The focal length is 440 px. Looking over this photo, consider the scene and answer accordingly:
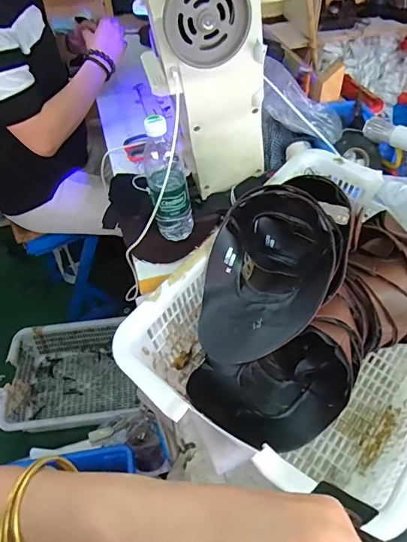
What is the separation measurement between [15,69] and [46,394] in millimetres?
954

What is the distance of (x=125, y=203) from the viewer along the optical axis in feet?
2.956

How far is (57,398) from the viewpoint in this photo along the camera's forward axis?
1.375 meters

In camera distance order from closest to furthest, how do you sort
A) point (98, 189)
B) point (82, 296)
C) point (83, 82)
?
point (83, 82)
point (98, 189)
point (82, 296)

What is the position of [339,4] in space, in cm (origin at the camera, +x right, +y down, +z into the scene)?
(66.5, -131.0, 213.8)

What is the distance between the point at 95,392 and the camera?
4.550 ft

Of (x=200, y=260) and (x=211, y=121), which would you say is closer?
(x=200, y=260)

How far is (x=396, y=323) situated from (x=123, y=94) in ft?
3.154

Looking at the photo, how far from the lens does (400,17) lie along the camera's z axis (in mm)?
2241

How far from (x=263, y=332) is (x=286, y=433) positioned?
0.135 m

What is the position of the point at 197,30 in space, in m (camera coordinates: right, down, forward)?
(-0.008, -0.323, 0.585)

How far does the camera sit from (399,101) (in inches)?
86.04

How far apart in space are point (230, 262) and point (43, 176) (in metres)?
0.669

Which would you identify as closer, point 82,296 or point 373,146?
point 373,146

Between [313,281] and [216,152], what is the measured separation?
14.65 inches

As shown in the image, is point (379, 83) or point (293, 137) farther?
point (379, 83)

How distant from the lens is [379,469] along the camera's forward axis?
488mm

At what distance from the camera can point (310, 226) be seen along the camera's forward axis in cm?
58.9

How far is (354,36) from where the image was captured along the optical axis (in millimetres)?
2012

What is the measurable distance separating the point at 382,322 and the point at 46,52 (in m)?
0.956

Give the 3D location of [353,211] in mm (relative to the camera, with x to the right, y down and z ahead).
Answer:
(182, -72, 528)

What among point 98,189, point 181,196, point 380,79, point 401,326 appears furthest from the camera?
point 380,79

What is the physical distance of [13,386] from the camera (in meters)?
1.356
